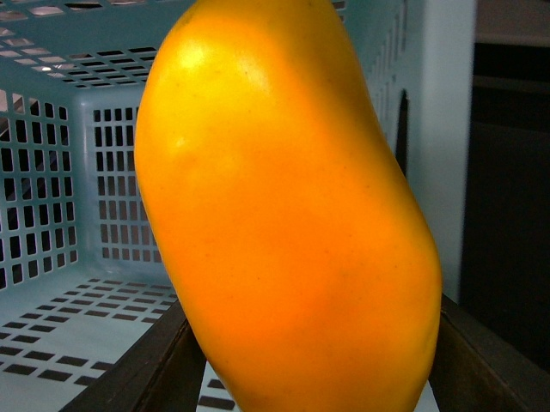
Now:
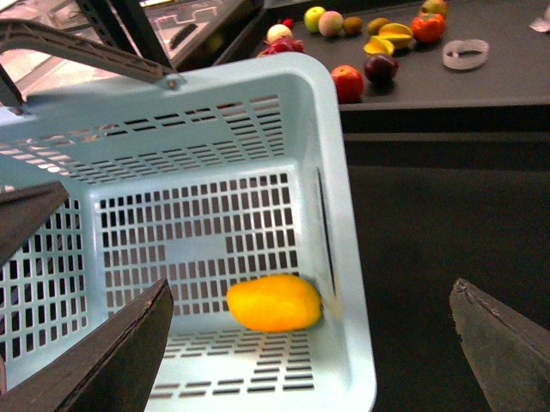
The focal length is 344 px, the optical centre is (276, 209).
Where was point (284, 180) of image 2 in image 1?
hidden
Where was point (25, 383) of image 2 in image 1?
on the gripper
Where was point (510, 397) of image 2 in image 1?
on the gripper
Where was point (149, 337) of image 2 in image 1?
on the gripper
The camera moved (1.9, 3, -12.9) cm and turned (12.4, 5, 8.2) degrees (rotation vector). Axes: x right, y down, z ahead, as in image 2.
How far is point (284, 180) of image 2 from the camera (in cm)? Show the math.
Match in image 1: hidden, so can't triangulate
Estimated depth ≈ 44.7 cm
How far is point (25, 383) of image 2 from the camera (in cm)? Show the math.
Match in image 1: it moves with the camera, so can't triangulate
Estimated depth ≈ 6.2 cm
